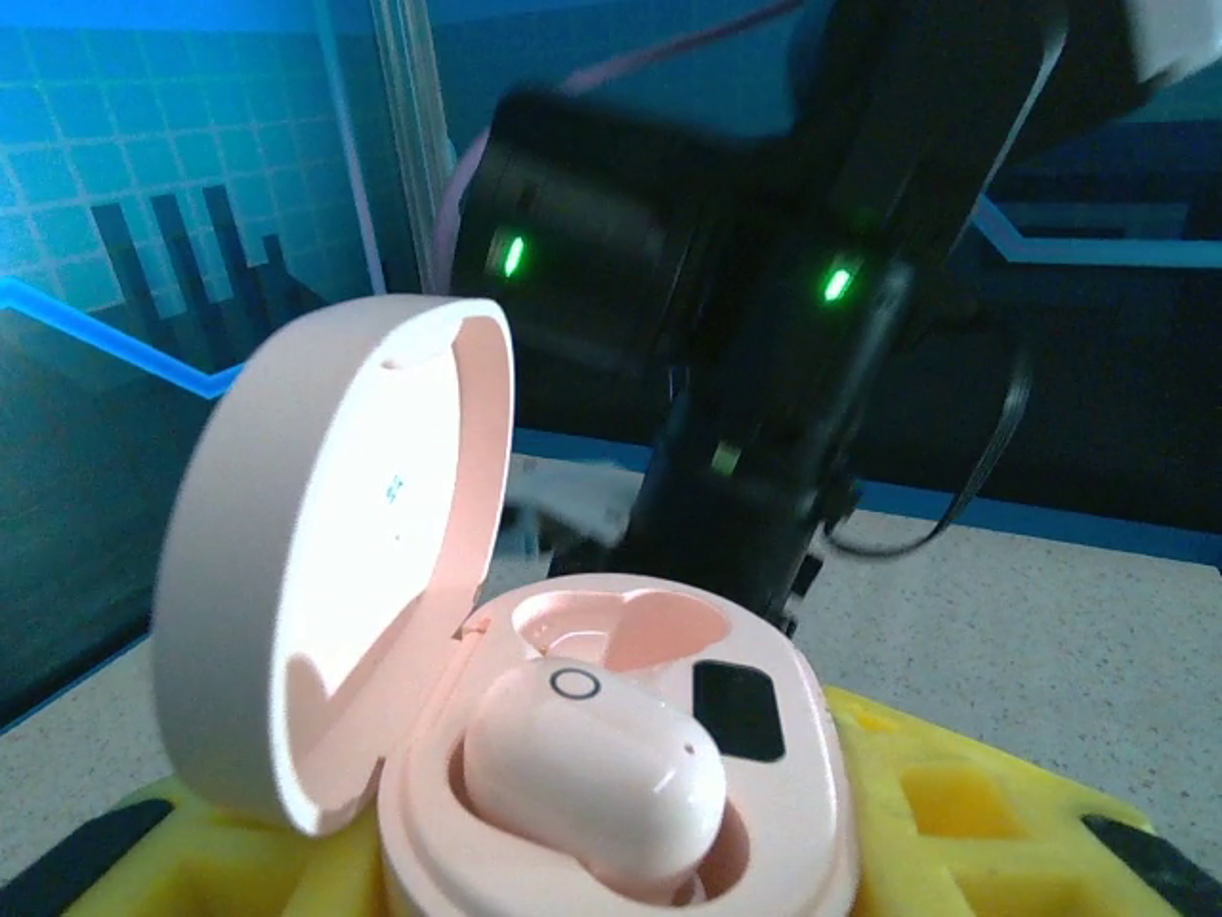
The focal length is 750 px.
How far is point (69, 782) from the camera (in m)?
0.43
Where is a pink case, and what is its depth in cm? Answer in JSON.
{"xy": [329, 648], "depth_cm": 8.1}
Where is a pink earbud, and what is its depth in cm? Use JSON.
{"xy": [583, 765], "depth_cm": 6.3}
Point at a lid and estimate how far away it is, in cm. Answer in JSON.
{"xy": [270, 669], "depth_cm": 5.3}
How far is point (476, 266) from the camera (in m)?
0.20
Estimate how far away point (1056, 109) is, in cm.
16.3
